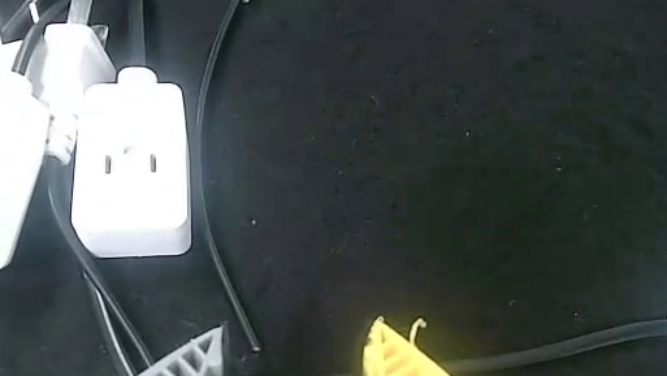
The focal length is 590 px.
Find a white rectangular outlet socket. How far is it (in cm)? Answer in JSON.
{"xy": [133, 167], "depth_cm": 16.3}
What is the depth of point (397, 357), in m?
0.124
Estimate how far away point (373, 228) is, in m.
0.189
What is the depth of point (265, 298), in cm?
17.7
